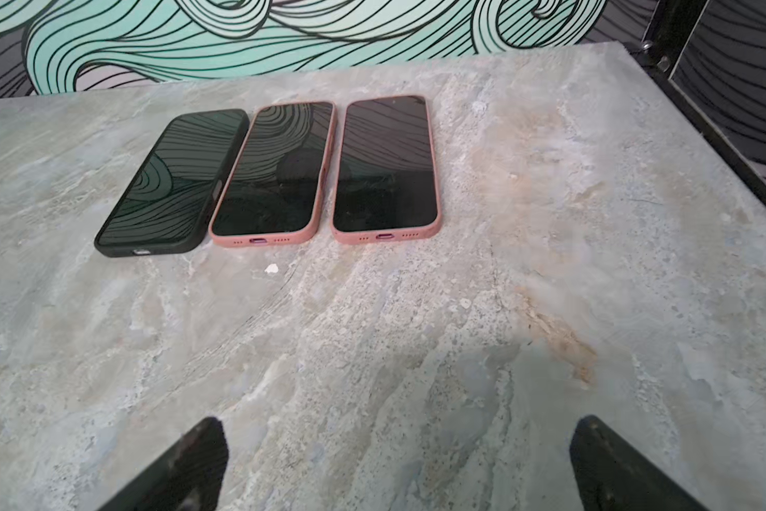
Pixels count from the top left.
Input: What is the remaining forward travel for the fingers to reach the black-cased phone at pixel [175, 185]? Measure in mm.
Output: 196
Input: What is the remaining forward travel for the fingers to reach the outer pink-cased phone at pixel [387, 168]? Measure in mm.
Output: 193
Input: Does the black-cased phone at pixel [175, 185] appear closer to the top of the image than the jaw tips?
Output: yes
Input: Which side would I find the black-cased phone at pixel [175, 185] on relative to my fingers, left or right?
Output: left
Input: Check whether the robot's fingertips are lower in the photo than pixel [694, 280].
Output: yes
